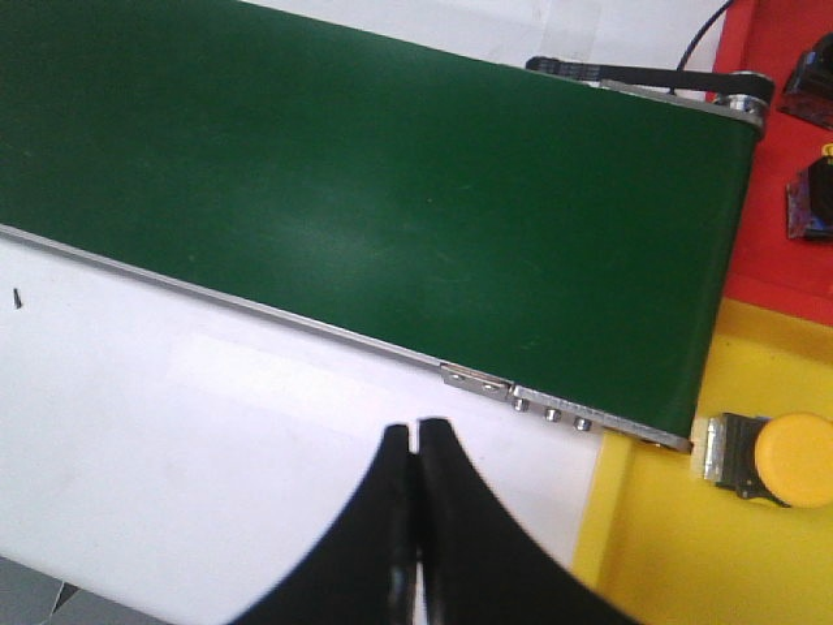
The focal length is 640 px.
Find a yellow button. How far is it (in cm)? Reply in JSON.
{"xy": [794, 445], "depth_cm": 25.6}
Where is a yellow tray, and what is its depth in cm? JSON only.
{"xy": [681, 552], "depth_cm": 32.1}
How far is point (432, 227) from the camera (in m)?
0.30
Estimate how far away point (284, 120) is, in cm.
31.8
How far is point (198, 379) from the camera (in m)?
0.37
